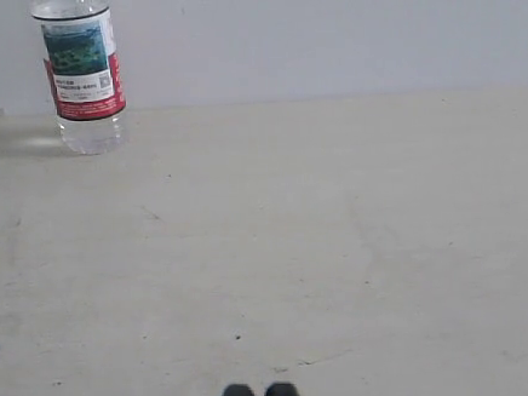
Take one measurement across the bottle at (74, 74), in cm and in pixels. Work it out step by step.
Actual size ~ 6.2 cm
Edge pixels: (50, 80), (117, 64)
Size in the image = sqrt((117 - 50)**2 + (80 - 64)**2) = 69 px
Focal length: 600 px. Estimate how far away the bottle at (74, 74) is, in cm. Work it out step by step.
Depth = focal length * actual size / size in the image = 600 * 6.2 / 69 = 53.9 cm
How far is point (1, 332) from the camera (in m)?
0.384
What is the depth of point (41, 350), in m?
0.370
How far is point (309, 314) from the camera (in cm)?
39.0
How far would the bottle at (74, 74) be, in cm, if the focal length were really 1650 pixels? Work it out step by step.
Depth = focal length * actual size / size in the image = 1650 * 6.2 / 69 = 148.3 cm
